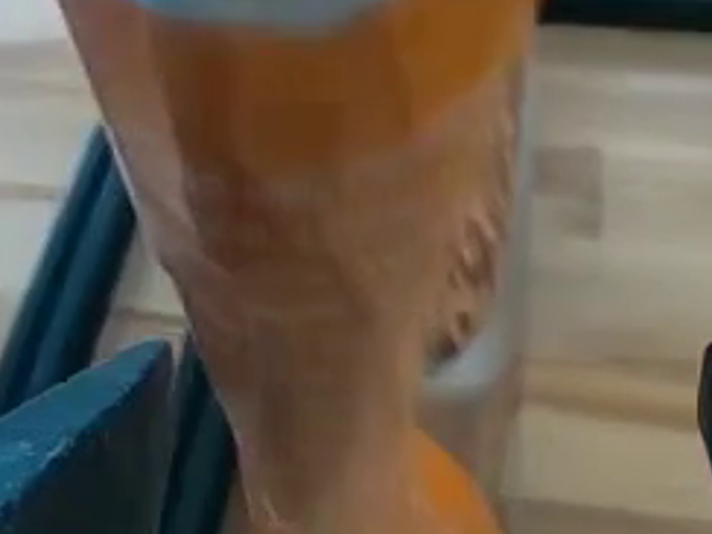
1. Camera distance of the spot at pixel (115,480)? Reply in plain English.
That's 8.8 cm.
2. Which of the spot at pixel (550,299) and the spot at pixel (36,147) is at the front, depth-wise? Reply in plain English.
The nearer one is the spot at pixel (550,299).
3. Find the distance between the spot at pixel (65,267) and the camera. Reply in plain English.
The spot at pixel (65,267) sits about 30.4 cm away.
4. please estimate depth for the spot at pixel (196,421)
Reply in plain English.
Its depth is about 27.4 cm.
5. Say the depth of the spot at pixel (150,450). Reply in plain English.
Looks like 9.7 cm.
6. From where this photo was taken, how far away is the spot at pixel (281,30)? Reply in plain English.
The spot at pixel (281,30) sits about 7.9 cm away.
